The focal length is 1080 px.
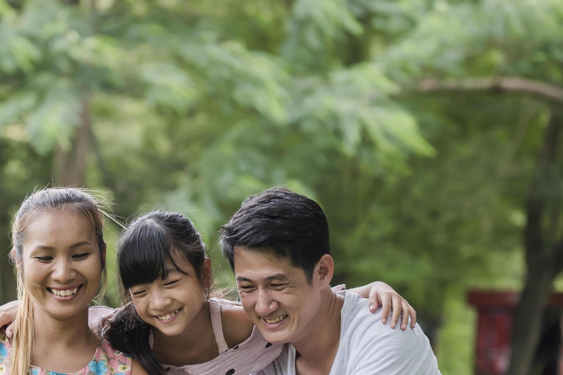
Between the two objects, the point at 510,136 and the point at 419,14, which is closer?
the point at 419,14

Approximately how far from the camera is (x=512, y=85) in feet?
35.5

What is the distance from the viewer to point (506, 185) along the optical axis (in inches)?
551

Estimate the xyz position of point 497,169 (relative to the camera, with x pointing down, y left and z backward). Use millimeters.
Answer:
(-225, -2682, -13533)

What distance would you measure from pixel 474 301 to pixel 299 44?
8.15 m

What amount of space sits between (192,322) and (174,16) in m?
8.17

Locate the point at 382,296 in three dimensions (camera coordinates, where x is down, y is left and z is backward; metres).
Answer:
(0.34, -0.31, -3.33)

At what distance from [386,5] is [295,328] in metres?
7.17

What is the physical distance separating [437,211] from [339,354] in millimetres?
10398

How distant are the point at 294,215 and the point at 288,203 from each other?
4 cm

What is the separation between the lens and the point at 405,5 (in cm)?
983

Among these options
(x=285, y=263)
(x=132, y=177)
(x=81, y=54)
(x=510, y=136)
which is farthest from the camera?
(x=510, y=136)

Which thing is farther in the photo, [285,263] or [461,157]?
[461,157]

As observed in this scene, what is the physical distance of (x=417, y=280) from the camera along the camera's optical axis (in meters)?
12.3

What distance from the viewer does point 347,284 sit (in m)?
13.4

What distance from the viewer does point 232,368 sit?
3.58 m

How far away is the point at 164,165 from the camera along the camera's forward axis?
40.9 feet

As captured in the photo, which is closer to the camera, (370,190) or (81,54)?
(81,54)

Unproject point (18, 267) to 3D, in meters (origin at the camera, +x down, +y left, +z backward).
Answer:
(0.27, 0.87, -3.53)

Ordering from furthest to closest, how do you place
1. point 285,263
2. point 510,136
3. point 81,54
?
point 510,136 → point 81,54 → point 285,263

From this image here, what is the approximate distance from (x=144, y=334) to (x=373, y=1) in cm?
721

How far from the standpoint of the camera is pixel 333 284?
12.2 metres

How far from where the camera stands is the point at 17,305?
3518mm
